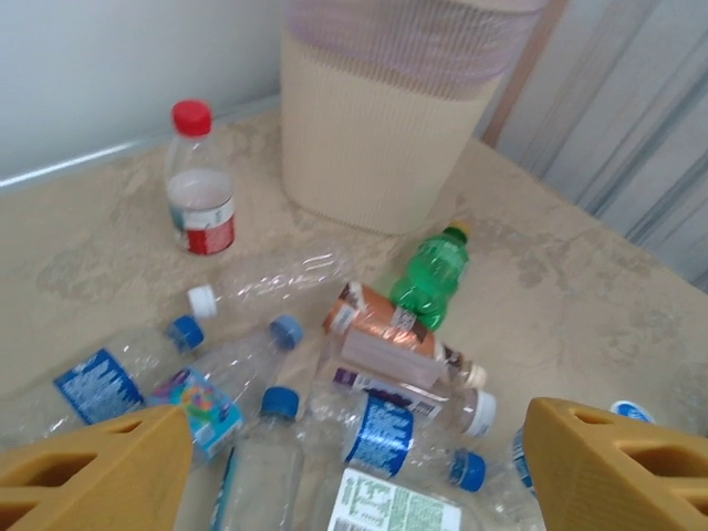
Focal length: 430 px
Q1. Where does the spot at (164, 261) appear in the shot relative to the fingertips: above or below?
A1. The spot at (164, 261) appears above the fingertips in the shot.

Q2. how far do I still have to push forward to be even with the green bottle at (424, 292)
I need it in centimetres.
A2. 31 centimetres or so.

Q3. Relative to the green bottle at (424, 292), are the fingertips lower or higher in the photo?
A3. The fingertips are lower in the photo.

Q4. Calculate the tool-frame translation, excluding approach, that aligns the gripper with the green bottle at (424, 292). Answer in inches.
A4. In the gripper's own frame, pointing the fingers straight at the green bottle at (424, 292) calls for a shift of 3 inches to the right and 6 inches down.

